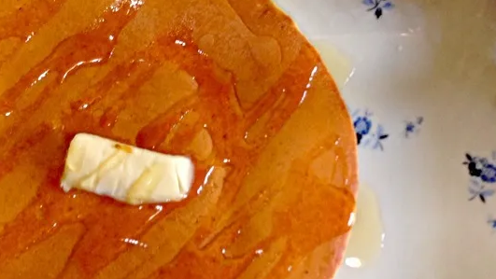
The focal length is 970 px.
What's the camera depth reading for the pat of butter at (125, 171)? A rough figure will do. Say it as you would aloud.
ten inches

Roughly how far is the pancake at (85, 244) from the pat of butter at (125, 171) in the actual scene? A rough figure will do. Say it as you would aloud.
one inch

